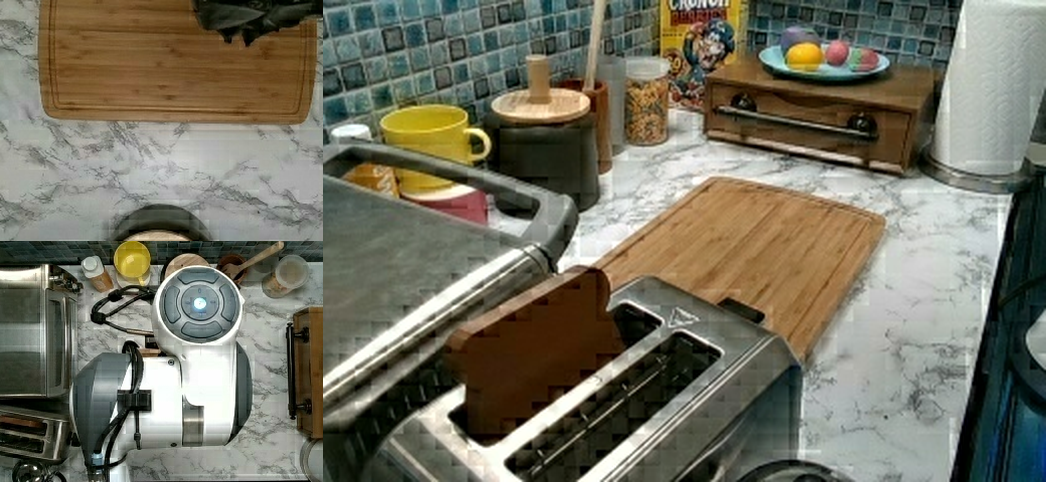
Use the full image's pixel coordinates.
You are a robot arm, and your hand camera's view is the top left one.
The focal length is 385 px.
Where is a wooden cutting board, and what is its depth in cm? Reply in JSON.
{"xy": [149, 54], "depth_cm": 58.6}
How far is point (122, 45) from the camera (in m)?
0.587
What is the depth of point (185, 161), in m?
0.591
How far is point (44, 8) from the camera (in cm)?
59.3
